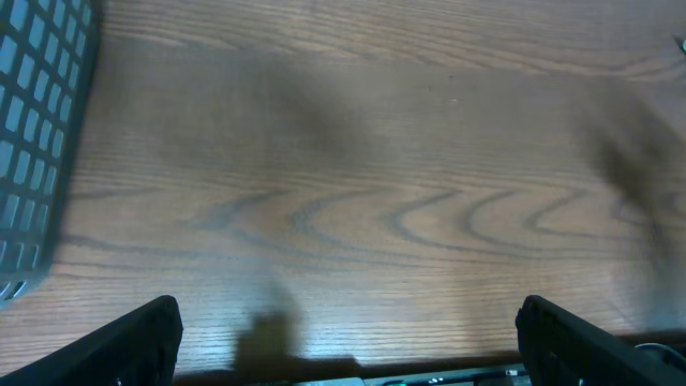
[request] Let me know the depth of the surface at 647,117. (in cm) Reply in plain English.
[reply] Along the camera's viewing axis, the surface at 647,117 is 53.9 cm out.
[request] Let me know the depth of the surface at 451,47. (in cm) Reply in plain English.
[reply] Along the camera's viewing axis, the surface at 451,47 is 49.4 cm out.
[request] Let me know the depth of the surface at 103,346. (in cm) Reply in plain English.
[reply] Along the camera's viewing axis, the surface at 103,346 is 7.1 cm out.
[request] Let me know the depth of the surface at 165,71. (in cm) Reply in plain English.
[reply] Along the camera's viewing axis, the surface at 165,71 is 40.8 cm out.
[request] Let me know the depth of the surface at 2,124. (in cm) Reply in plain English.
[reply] Along the camera's viewing axis, the surface at 2,124 is 25.6 cm out.
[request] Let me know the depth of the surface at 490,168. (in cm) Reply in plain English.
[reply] Along the camera's viewing axis, the surface at 490,168 is 46.7 cm out.
